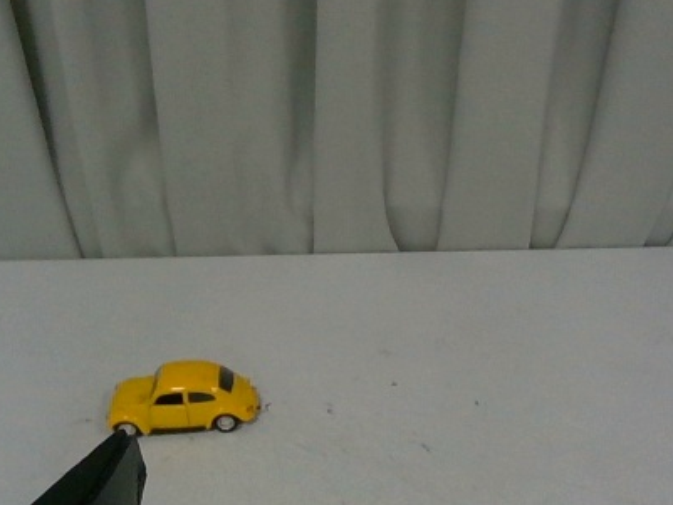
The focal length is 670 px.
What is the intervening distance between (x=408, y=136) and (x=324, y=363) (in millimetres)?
220

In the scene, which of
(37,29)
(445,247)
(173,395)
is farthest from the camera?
(445,247)

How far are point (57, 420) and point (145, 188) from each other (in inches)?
9.27

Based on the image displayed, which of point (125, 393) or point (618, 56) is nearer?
point (125, 393)

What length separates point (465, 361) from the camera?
546 millimetres

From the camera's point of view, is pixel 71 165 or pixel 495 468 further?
pixel 71 165

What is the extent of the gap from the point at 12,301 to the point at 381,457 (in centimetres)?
41.2

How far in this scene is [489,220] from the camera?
0.633 m

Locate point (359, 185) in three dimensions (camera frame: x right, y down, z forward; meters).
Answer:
(0.021, -0.061, 0.612)

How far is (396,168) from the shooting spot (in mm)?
625

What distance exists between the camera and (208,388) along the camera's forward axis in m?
0.422

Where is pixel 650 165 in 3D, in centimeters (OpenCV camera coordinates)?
(28.5, -7.9, 61.2)

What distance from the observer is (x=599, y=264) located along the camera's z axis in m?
0.700

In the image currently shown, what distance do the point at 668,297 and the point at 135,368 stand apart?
50.0 cm

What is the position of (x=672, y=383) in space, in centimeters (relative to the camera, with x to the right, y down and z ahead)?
(26.3, 10.3, 52.0)

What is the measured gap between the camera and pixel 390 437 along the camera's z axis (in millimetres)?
463

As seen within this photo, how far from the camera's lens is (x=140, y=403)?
0.427 meters

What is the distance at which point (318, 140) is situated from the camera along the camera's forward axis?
59.1 centimetres

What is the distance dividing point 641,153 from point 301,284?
1.112 feet

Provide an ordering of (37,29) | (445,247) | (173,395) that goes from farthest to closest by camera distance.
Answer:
(445,247) > (37,29) > (173,395)

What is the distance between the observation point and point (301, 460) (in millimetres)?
443

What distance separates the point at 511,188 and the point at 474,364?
0.574ft

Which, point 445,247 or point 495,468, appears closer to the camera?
point 495,468
